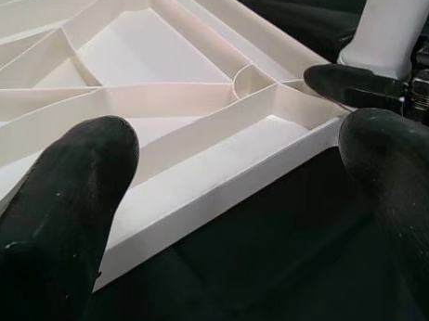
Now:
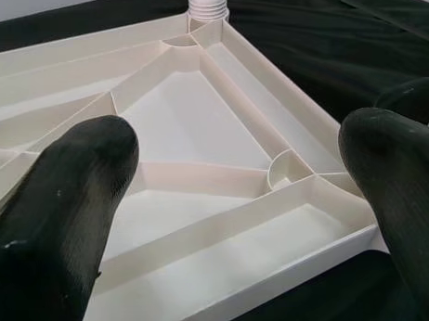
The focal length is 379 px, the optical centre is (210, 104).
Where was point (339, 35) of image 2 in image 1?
out of view
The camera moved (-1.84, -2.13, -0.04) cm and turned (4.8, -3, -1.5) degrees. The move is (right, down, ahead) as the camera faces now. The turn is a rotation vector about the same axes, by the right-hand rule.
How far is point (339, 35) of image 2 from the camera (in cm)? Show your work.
Match in image 1: out of view, so can't triangulate
Depth ~ 42.9 cm
